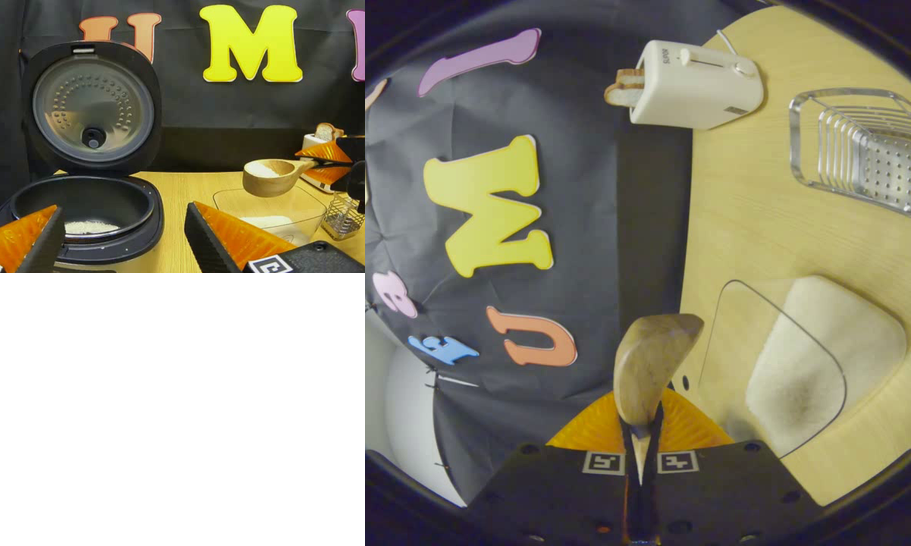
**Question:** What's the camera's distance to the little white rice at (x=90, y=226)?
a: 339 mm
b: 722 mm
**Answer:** a

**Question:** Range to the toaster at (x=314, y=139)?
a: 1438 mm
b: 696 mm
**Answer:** b

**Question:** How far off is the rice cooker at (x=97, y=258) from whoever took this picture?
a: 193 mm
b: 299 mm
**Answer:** a

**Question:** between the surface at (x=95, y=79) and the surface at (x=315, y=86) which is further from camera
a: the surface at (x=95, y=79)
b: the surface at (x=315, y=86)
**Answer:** b

